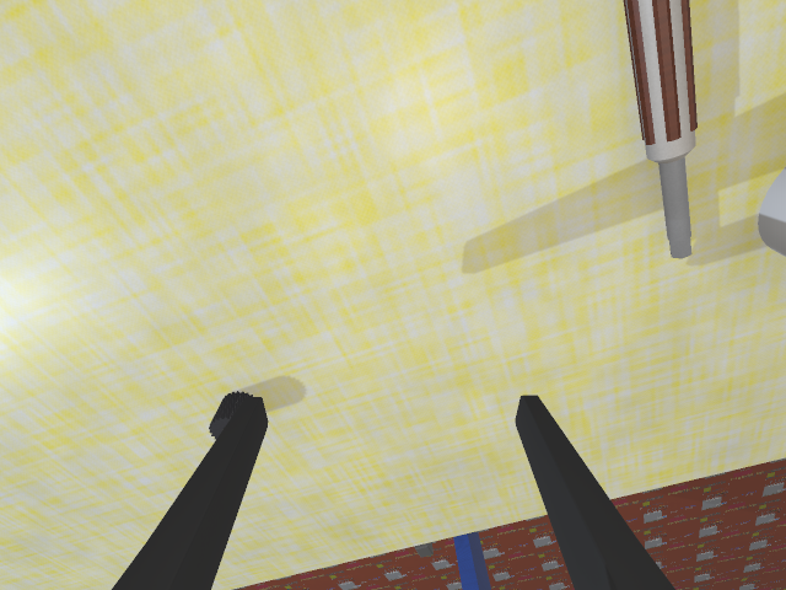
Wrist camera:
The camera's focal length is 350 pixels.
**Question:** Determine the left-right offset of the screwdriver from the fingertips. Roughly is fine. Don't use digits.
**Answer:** right: one hundred millimetres

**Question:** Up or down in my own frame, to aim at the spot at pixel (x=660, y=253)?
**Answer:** up

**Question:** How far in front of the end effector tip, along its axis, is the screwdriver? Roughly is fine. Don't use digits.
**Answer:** forty-seven millimetres

